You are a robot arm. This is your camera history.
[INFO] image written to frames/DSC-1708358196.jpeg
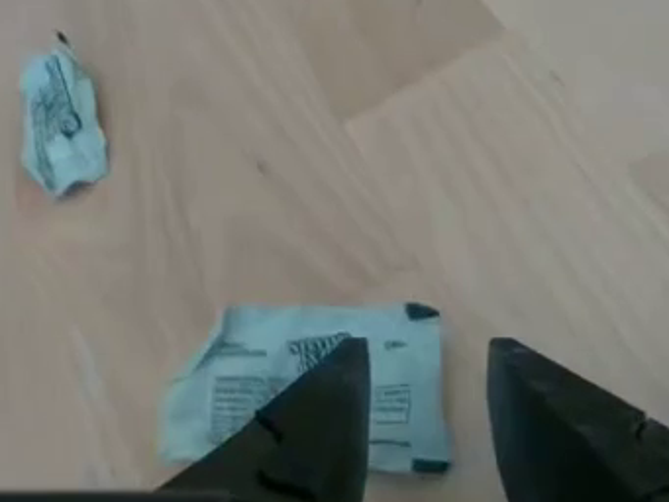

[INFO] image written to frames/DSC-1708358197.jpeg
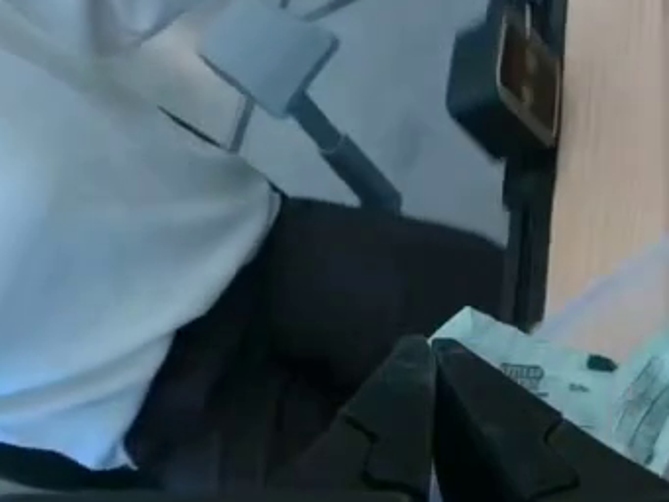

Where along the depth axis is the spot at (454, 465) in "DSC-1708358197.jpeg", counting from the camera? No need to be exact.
9 cm
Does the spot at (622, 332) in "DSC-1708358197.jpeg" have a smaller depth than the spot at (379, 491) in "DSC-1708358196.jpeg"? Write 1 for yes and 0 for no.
0
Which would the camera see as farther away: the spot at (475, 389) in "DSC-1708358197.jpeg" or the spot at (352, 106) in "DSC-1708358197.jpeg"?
The spot at (352, 106) in "DSC-1708358197.jpeg"
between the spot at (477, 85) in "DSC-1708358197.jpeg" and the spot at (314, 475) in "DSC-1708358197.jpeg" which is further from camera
The spot at (477, 85) in "DSC-1708358197.jpeg"
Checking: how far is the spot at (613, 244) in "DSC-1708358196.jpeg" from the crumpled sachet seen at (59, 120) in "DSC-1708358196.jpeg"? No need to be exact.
16 cm
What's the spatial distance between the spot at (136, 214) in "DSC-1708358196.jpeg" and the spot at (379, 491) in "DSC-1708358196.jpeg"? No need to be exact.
10 cm
